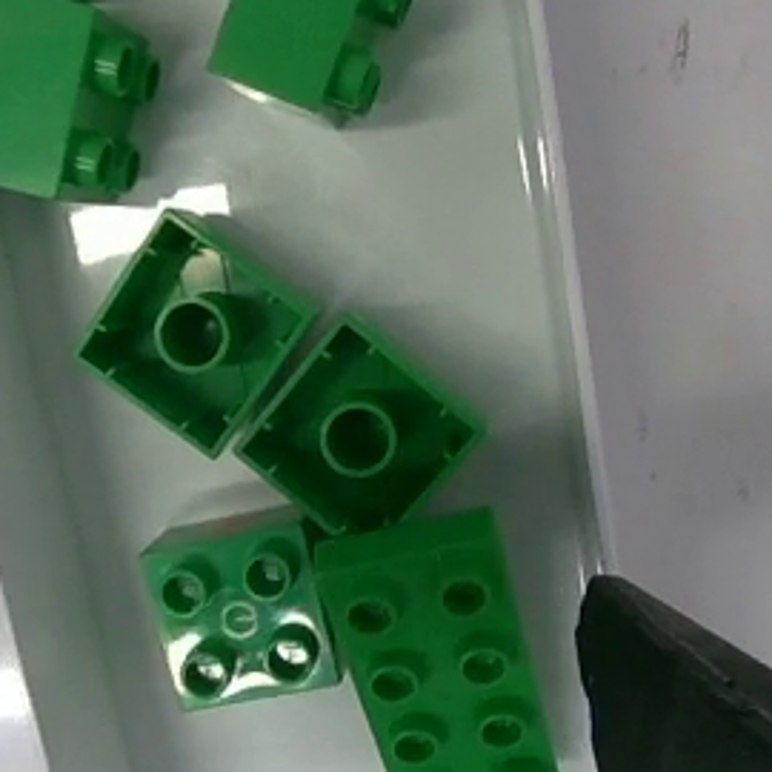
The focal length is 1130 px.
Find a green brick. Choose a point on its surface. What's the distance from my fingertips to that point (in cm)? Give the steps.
Where the fingertips would meet: at (272, 603), depth: about 14.9 cm
Green brick: at (195, 327), depth: about 19.7 cm
Forward = object depth - fingertip depth = 19.7 - 14.9 = 4.8 cm
Right of the fingertips: about -1.5 cm
Down from the fingertips: about -4.2 cm
Total distance = sqrt(forward^2 + right^2 + down^2) = sqrt(4.8^2 + (-1.5)^2 + (-4.2)^2) = 6.6 cm
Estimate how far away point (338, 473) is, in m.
0.20
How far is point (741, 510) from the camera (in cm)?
21.2
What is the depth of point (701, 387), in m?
0.21
